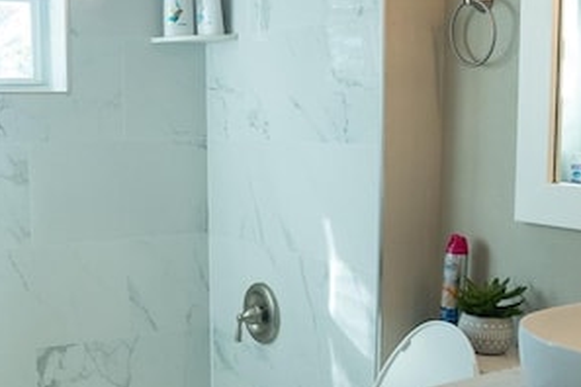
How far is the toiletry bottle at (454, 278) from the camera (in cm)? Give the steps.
Edge pixels: (459, 233), (447, 322)
Real size ≈ 21.7 cm
Apparent size = √((459 - 447)² + (322 - 233)²) = 90 px
Focal length ≈ 930 px
Distance = focal length × real size / apparent size = 930 × 21.7 / 90 = 224.2 cm
